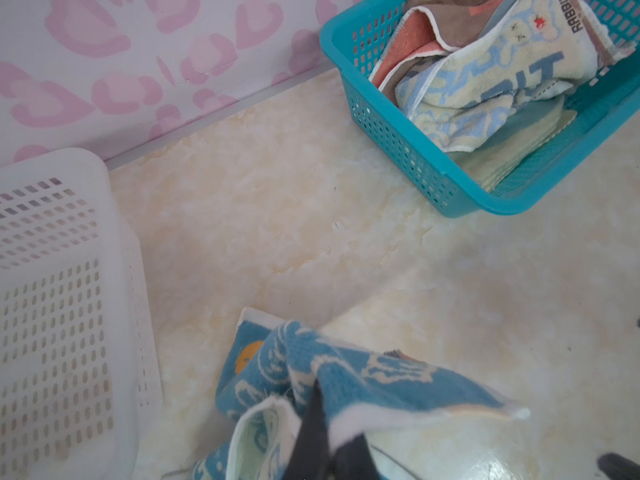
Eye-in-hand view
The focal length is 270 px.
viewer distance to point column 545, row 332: 274 millimeters
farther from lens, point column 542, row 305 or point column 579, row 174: point column 579, row 174
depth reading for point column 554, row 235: 307 millimeters
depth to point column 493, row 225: 315 millimeters
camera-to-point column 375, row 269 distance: 304 millimeters
